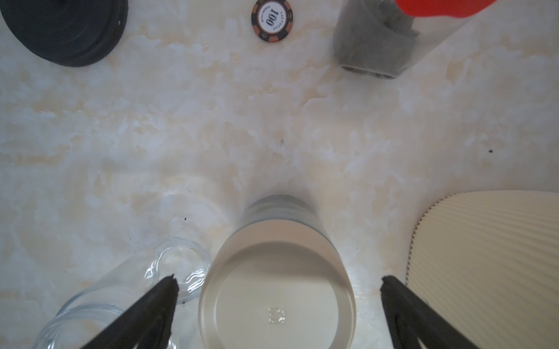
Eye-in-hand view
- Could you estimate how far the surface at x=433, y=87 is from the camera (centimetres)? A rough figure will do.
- Maybe 20 centimetres.
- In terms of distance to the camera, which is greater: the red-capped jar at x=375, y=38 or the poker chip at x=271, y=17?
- The poker chip, by depth.
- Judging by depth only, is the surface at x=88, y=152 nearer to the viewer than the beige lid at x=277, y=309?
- No.
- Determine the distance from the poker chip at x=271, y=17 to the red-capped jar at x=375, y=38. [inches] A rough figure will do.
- I get 4 inches.
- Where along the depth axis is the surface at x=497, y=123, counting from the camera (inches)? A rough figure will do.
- I'd estimate 8 inches.
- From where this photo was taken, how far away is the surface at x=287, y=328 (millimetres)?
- Around 106 millimetres.
